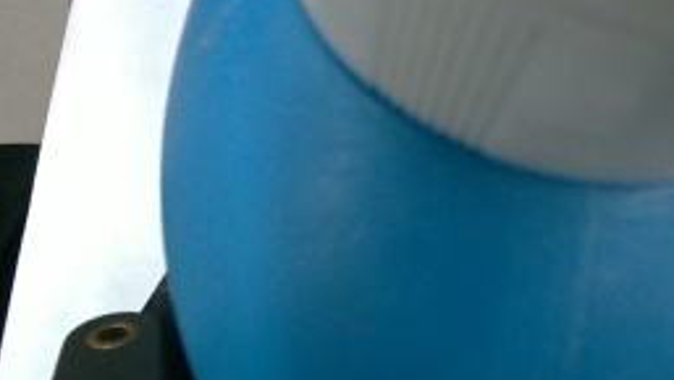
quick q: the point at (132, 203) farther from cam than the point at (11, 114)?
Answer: no
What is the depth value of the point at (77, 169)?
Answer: approx. 26.4 centimeters
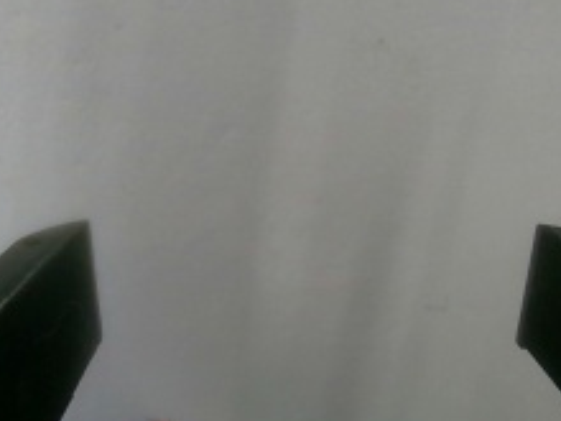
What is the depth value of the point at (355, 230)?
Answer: approx. 17.3 centimeters
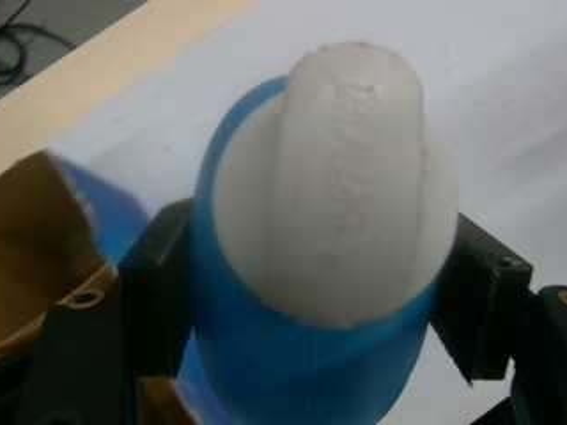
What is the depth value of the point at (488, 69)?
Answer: approx. 43.3 centimeters
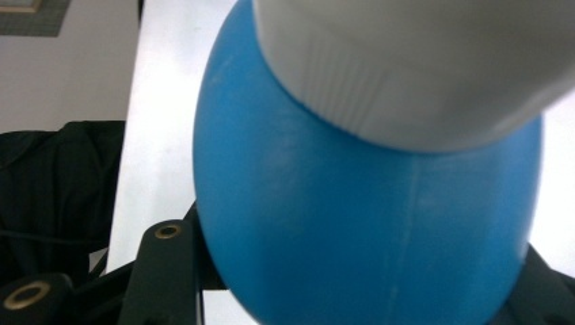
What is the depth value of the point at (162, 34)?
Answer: approx. 31.4 centimeters
